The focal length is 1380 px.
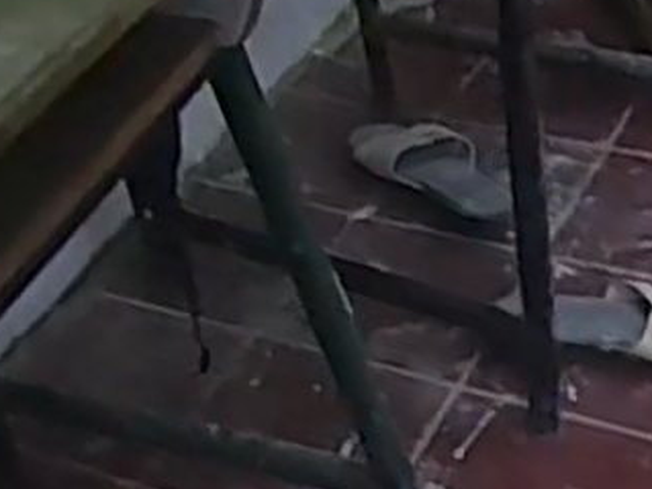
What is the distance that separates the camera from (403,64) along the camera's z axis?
1.636m

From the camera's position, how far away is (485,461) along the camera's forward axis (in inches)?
45.03

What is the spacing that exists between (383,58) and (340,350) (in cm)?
78.2

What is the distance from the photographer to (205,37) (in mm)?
760

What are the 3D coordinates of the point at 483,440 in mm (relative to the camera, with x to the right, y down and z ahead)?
(133, 165, 1161)

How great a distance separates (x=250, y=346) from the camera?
1307 mm

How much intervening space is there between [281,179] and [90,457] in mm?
432

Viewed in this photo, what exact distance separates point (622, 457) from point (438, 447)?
0.502 feet

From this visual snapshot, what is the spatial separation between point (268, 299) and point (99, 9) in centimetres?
80.8

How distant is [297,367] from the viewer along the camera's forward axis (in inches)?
53.16

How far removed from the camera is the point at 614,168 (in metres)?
1.491

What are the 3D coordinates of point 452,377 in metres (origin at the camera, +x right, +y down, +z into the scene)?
(0.113, 0.118, 1.228)

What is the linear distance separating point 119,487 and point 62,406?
83 millimetres

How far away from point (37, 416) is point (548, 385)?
42.2 cm

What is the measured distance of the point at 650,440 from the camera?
3.712ft

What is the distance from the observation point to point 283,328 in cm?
132.9

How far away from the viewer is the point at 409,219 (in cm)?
151.3

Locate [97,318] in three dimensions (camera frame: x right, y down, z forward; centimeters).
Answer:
(-23.2, 7.5, 142.8)
